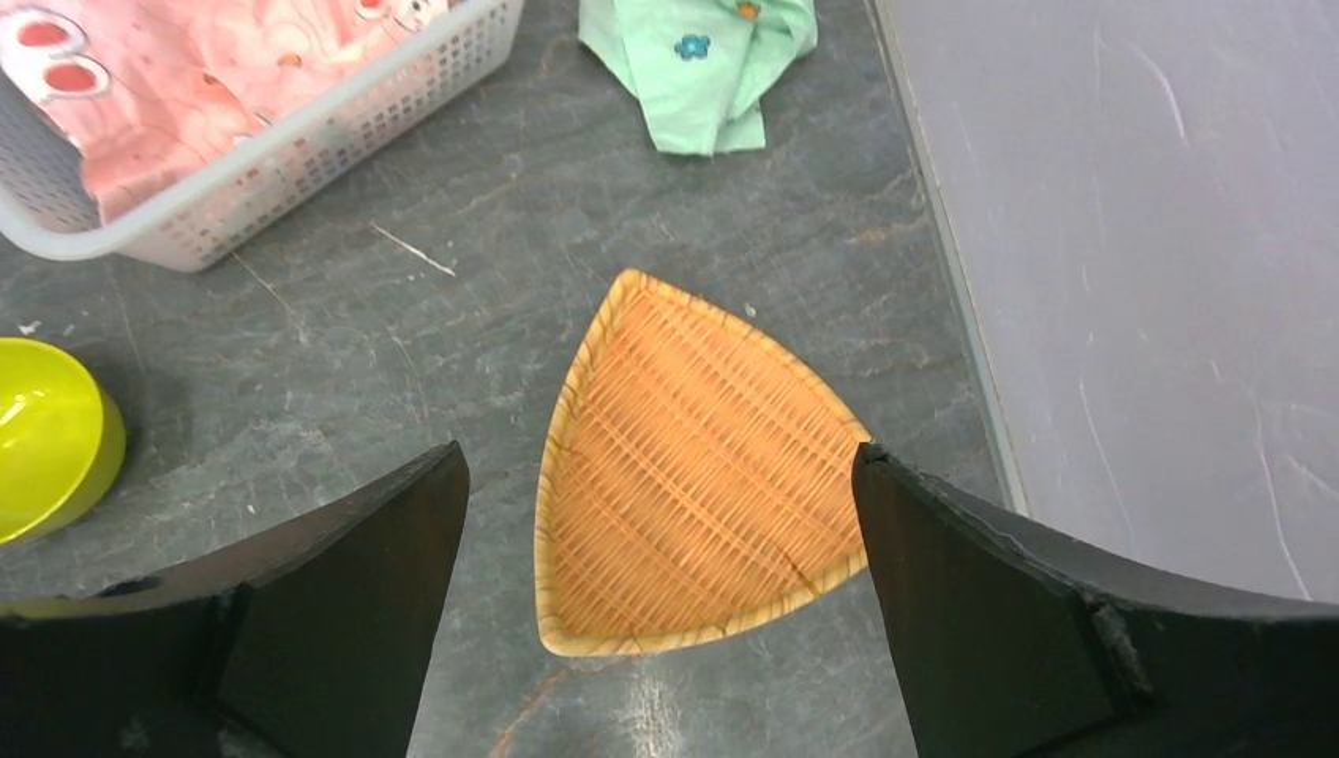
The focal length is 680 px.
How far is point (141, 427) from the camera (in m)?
0.403
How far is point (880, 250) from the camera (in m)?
0.498
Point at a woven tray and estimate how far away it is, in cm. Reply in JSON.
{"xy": [700, 529], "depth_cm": 41.0}
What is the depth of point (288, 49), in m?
0.453
